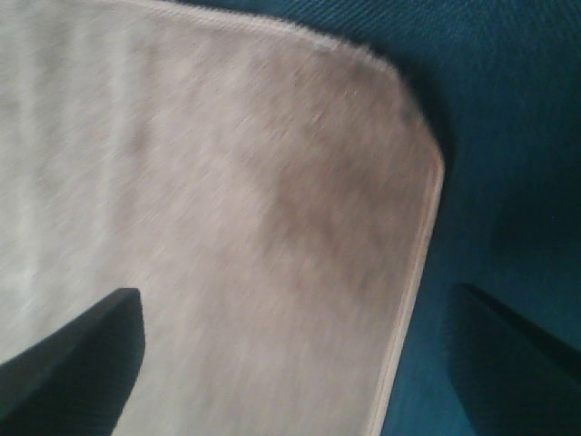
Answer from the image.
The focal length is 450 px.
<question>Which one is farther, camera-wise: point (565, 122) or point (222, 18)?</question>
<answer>Point (222, 18).</answer>
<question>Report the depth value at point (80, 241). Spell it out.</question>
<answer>Twenty-one centimetres.</answer>
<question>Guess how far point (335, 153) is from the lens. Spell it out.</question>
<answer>Seventeen centimetres.</answer>
